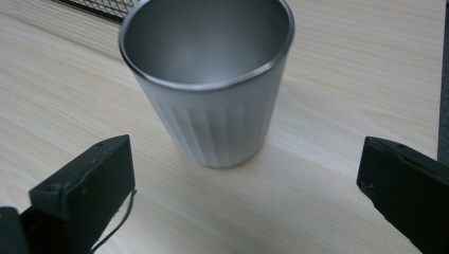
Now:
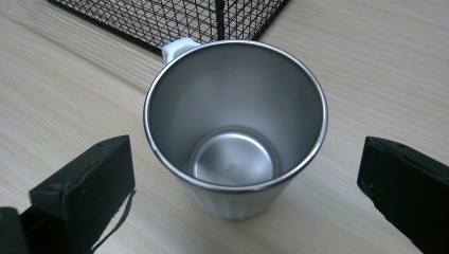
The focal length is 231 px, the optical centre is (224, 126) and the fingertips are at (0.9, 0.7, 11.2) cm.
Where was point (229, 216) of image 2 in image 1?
[216, 164]
